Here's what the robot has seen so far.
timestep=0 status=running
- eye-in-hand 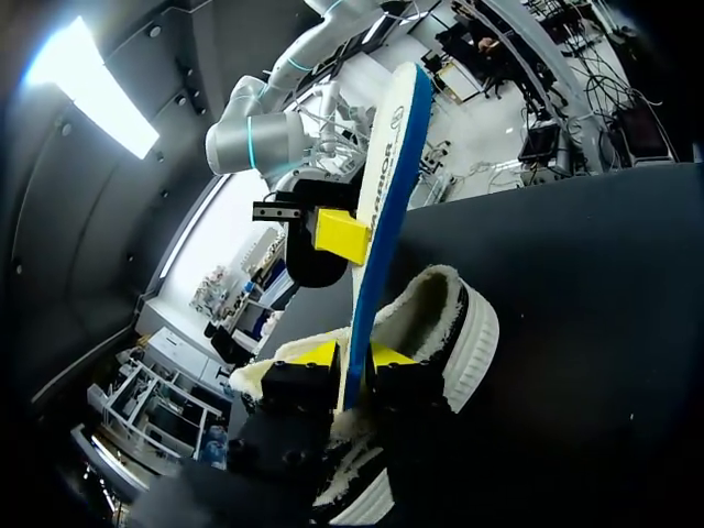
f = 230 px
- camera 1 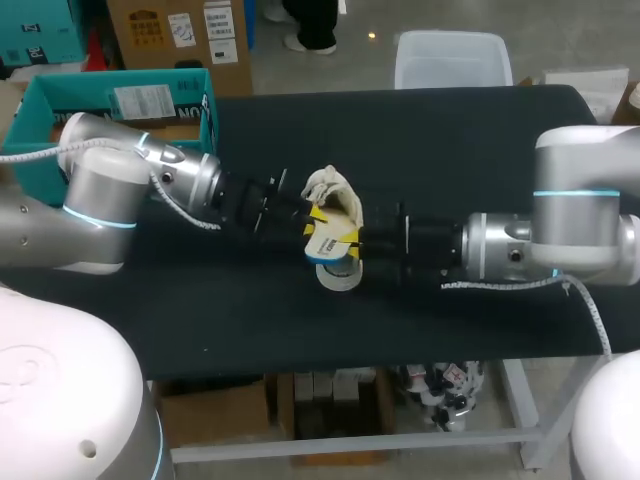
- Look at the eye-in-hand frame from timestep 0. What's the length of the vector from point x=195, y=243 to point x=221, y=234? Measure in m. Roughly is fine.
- 0.6 m
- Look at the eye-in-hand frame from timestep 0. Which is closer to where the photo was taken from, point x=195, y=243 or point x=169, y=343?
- point x=169, y=343
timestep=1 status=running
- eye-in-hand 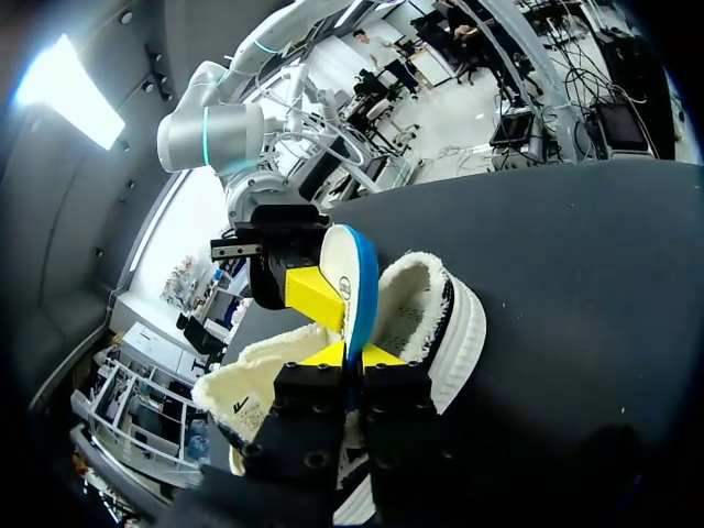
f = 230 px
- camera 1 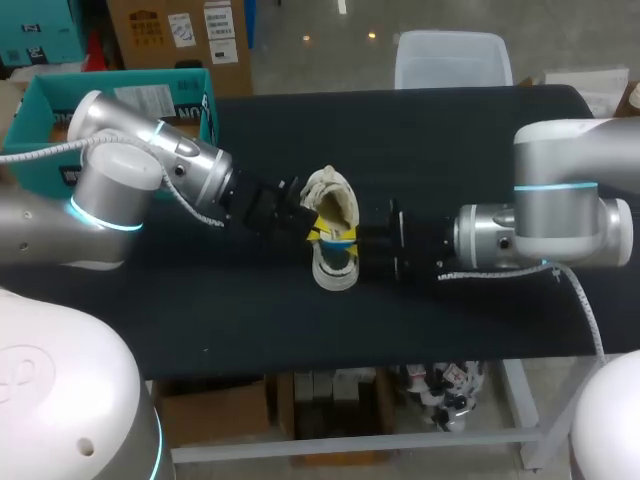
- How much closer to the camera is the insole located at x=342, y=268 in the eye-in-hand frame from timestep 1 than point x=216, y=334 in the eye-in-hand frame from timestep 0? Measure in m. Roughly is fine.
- 2.7 m
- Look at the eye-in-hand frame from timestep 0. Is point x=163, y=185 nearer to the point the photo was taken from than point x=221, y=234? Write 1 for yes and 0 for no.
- 1
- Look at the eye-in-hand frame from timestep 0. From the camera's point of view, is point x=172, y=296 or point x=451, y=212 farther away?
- point x=172, y=296
